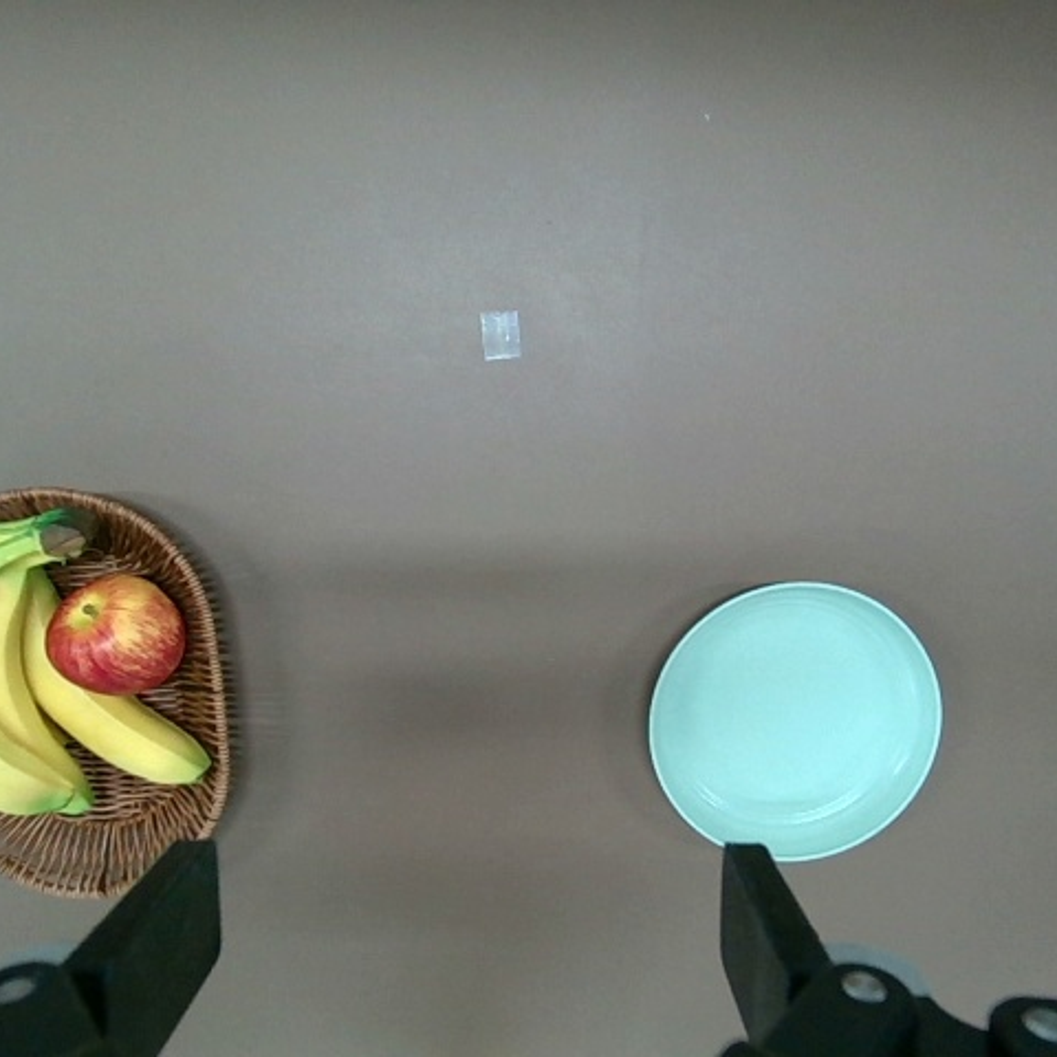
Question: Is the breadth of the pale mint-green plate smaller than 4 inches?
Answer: no

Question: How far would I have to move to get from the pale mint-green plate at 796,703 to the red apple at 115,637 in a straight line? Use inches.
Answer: about 17.5 inches

